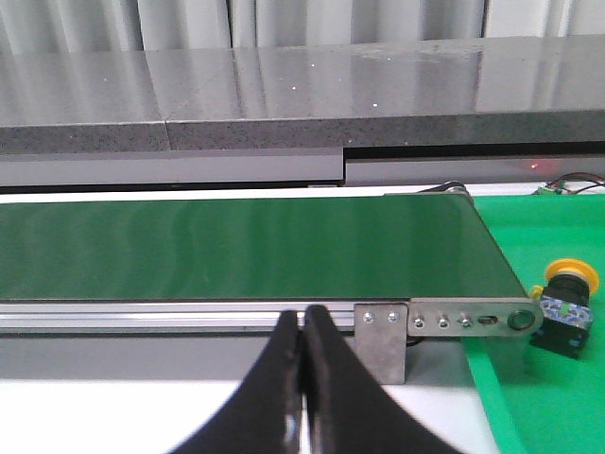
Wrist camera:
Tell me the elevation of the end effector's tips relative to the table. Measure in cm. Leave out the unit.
17.8

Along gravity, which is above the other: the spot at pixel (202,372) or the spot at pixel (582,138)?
spot at pixel (582,138)

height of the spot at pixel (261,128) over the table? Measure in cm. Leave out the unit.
8.2

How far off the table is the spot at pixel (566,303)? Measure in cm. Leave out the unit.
3.3

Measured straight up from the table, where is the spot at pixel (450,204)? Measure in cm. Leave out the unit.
7.0

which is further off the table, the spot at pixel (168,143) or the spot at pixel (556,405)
spot at pixel (168,143)

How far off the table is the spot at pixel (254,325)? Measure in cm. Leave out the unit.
5.2

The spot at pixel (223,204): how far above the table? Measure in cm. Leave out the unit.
6.9

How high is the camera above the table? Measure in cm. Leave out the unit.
26.2

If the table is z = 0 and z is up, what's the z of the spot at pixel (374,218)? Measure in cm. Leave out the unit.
7.0

